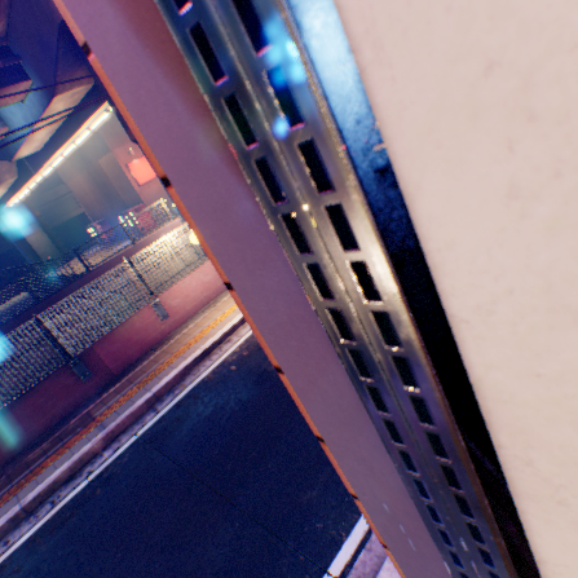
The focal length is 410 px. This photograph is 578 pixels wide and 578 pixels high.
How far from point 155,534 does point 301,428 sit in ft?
7.74

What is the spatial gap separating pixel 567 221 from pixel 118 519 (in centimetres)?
738

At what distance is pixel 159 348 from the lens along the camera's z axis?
422 inches

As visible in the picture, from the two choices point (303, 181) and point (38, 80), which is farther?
point (38, 80)

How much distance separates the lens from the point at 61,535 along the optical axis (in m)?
6.53

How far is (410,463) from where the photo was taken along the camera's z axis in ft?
1.87

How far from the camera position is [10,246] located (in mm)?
46015

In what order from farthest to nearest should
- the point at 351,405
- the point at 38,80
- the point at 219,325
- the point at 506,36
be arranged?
the point at 38,80, the point at 219,325, the point at 351,405, the point at 506,36

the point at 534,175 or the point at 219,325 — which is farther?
the point at 219,325

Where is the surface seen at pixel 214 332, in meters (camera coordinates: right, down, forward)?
(-1.76, 1.07, 10.08)

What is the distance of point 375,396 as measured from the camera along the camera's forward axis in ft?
1.73

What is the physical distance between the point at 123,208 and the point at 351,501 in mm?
32736

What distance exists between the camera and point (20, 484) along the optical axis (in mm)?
8061

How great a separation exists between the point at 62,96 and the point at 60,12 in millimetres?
3370

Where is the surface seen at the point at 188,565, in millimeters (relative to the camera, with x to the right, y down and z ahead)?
(-1170, 3269, 4925)

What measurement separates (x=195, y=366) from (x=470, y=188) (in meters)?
9.37

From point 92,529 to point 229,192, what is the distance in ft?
24.3

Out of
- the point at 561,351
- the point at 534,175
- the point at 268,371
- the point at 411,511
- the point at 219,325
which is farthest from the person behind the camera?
the point at 219,325

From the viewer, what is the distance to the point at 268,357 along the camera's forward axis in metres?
8.28

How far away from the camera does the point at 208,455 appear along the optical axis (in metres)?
6.51

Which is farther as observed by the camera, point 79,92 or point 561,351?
point 79,92

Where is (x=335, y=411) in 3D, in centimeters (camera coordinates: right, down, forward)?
(9, 22, 75)

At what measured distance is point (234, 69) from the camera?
36 cm
